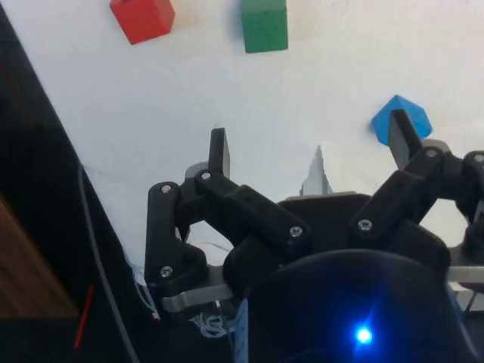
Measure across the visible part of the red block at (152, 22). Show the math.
Real size ≈ 6.0 cm
Edge pixels: (118, 22), (173, 22)
Size in the image = 173 - 118 = 55 px
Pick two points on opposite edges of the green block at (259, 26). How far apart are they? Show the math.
Real size ≈ 4.8 cm
Edge pixels: (242, 26), (286, 26)
Size in the image = 286 - 242 = 44 px
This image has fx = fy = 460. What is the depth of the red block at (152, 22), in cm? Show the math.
Distance = focal length · real size / size in the image = 460 · 6.0 / 55 = 50.2 cm
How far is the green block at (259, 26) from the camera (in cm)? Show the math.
Distance = focal length · real size / size in the image = 460 · 4.8 / 44 = 50.2 cm
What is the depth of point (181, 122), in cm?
65.9
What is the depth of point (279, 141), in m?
0.68
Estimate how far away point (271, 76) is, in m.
0.60
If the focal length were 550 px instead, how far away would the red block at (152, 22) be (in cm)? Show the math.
Distance = focal length · real size / size in the image = 550 · 6.0 / 55 = 60.0 cm
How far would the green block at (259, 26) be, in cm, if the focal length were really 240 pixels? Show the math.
Distance = focal length · real size / size in the image = 240 · 4.8 / 44 = 26.2 cm
